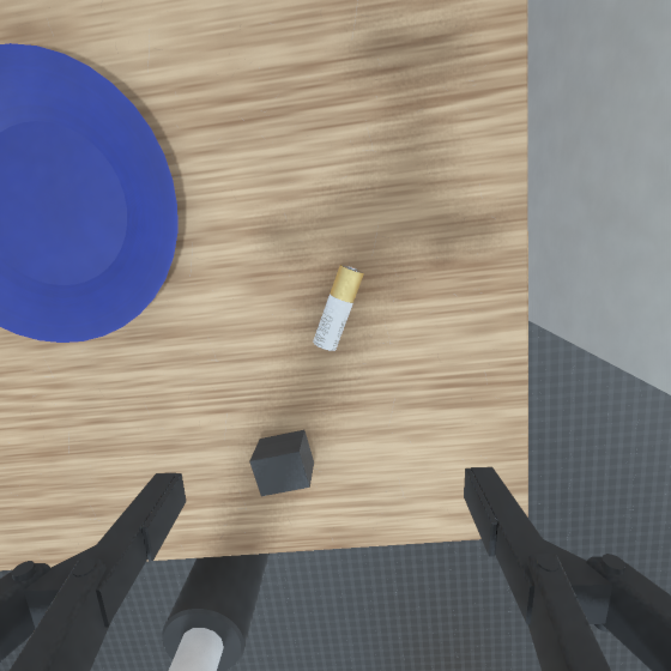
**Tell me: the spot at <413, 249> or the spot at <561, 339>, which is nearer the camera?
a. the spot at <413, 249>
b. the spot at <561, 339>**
a

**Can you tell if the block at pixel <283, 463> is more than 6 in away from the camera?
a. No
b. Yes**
b

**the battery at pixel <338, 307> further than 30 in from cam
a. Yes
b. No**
b

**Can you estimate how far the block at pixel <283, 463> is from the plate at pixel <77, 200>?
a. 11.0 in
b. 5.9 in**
a

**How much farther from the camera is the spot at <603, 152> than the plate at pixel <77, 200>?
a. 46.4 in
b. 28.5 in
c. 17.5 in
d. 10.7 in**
c

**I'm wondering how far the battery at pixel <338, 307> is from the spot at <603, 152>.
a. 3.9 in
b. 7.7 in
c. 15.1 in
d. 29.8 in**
d

